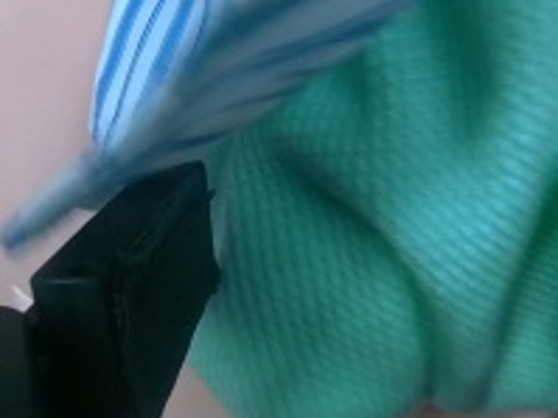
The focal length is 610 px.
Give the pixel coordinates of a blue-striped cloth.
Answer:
[264, 1]

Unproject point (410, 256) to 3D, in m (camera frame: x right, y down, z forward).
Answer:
(0.028, 0.010, 0.125)

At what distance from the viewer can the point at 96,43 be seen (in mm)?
164

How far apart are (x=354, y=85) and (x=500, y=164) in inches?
1.37

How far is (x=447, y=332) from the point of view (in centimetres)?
11.4

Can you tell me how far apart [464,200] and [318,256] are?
0.113 feet

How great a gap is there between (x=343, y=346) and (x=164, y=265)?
0.141 ft

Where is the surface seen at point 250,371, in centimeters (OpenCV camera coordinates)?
(-0.5, 3.1, 11.8)

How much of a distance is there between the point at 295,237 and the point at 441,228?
1.26 inches

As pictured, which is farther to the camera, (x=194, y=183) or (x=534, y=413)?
(x=534, y=413)

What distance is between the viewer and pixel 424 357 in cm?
11.5

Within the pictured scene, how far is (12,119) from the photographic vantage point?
6.63 inches

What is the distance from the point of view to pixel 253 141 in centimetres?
11.5

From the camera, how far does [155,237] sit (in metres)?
0.08

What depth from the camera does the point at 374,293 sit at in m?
0.12

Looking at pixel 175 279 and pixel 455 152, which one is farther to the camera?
pixel 455 152

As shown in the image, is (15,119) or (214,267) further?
(15,119)

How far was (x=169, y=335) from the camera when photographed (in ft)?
0.29
